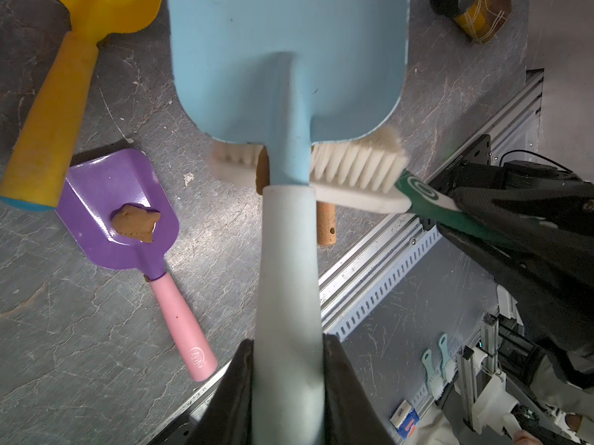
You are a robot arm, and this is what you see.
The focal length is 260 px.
Q: How long is the pink handle, measured along its longest visible side (cm)?
A: I'd say 9.5 centimetres.
Q: Where along the depth axis is the pink handle, counting from the camera (cm)?
A: It's roughly 22.2 centimetres from the lens.
Q: Give me the range from the camera to the yellow plastic trowel @ (105, 13). [cm]
A: The yellow plastic trowel @ (105, 13) sits about 16.8 centimetres away.
Q: At what distance from the camera does the light-blue plastic hand trowel @ (321, 78) appear (cm)?
A: Depth: 8.5 centimetres.
